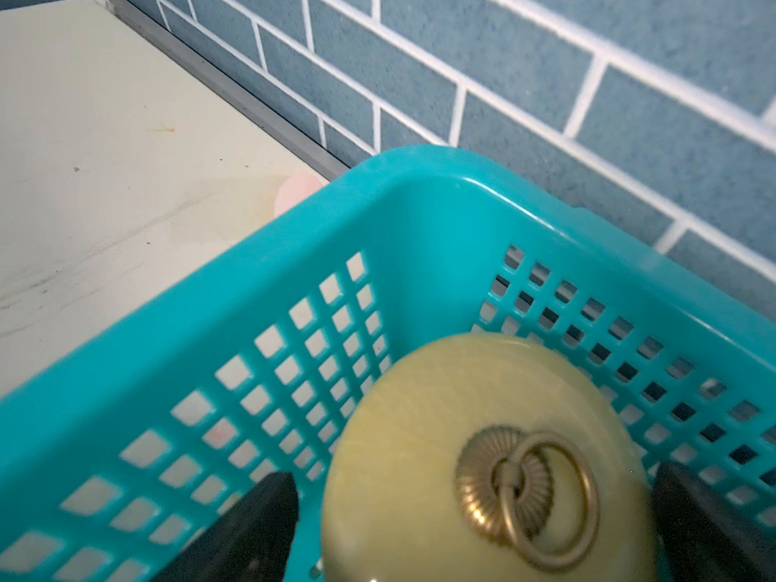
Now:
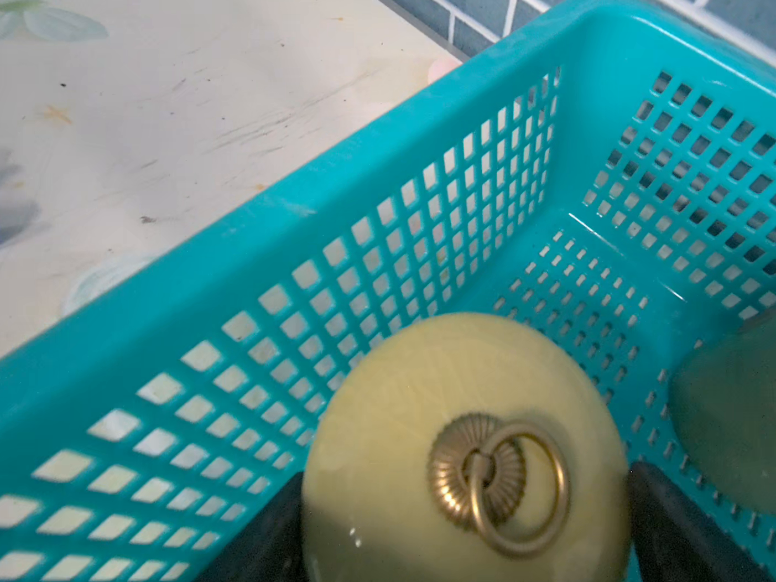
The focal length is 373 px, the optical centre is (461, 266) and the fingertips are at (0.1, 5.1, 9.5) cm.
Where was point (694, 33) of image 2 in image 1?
[533, 193]
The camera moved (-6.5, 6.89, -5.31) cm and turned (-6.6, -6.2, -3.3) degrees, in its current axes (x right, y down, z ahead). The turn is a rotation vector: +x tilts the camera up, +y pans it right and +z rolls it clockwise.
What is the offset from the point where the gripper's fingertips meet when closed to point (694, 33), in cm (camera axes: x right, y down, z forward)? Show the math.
In image 1: (533, 193)
Lens distortion: small, but non-square pixels can throw off triangulation
Depth ≈ 16.9 cm
Right of the camera ≈ 10.6 cm
Down from the camera ≈ -9.9 cm
Offset = (right, down, depth) − fingertips = (10.6, -9.9, 16.9) − (0.1, 5.1, 9.5) = (10.5, -15.0, 7.4) cm
Would closing now pinch that exact spot? no
